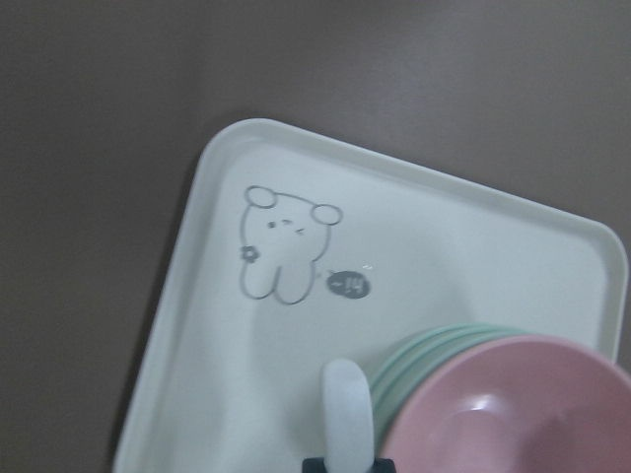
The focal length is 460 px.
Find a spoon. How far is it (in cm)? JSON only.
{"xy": [347, 408], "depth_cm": 14.4}
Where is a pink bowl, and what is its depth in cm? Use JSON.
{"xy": [513, 415], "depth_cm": 26.3}
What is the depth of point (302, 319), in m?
0.267
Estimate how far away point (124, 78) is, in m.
0.249
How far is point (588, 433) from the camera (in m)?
0.236
